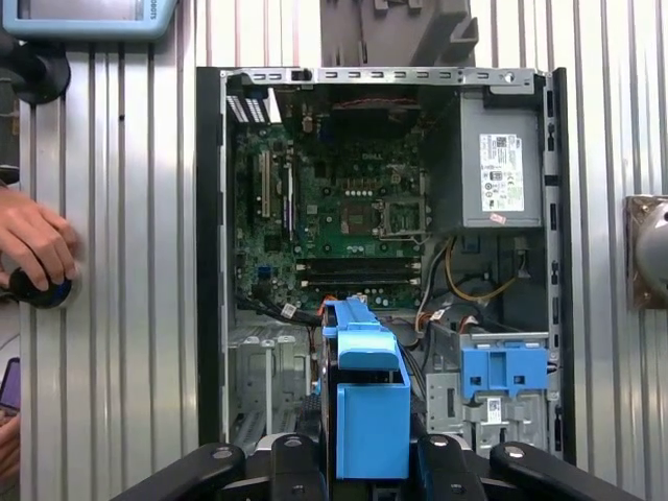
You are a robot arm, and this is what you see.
depth check: the disk at pixel (372, 408) beyond the spot at (588, 121)? Return a boolean.

False

What depth does the camera see the spot at (363, 299) at? Use mm.

521

Not the pixel distance, the real one: how far is the disk at pixel (372, 408) from the spot at (588, 121)? Use mm.

630

